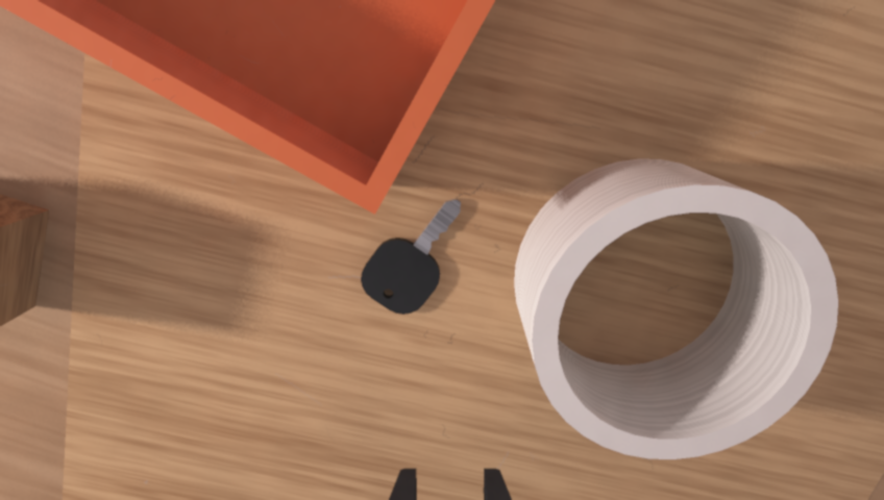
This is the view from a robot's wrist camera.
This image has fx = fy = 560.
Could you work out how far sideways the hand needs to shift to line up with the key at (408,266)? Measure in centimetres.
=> Left by 1.6 centimetres
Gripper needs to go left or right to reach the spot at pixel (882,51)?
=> Right
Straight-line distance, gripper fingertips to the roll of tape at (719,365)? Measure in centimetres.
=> 12.1 centimetres
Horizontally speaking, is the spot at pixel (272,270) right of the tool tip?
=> Nope
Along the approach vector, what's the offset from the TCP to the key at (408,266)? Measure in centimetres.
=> 8.8 centimetres
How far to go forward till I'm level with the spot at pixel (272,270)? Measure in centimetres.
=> 9.2 centimetres
